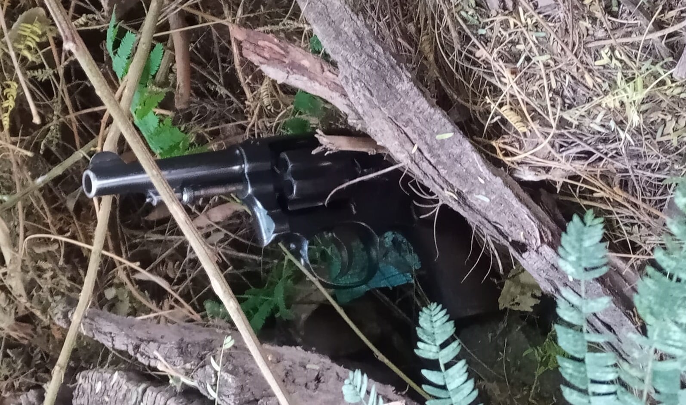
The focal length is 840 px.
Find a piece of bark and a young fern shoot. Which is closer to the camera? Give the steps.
Piece of bark: at (293, 66), depth ~ 41.3 cm
Young fern shoot: at (147, 97), depth ~ 47.6 cm
Comparison: 41.3 < 47.6
Answer: piece of bark
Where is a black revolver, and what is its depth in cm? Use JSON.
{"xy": [300, 205], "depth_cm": 47.1}
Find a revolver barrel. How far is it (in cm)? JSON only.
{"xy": [171, 169], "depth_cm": 42.6}
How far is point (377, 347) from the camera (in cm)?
52.8
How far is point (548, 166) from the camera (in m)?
0.412
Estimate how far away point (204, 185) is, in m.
0.437
